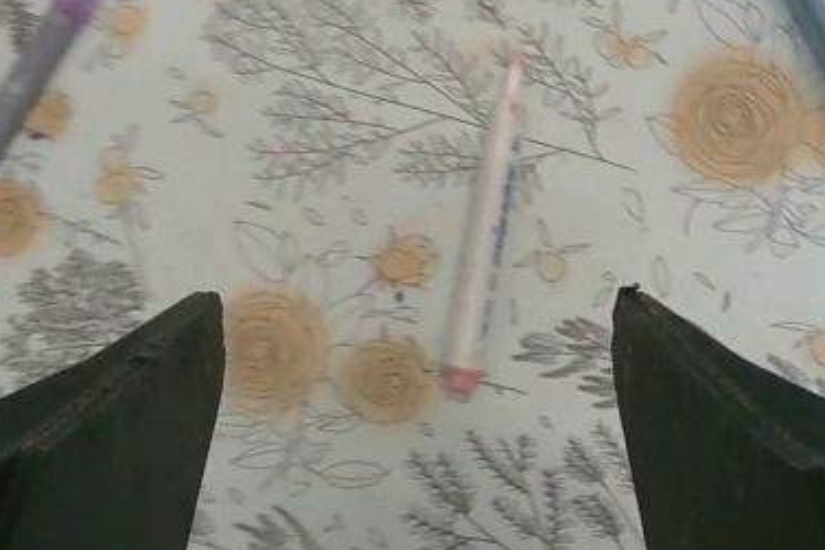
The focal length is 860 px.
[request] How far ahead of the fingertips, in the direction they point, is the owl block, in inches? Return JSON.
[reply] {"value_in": null}
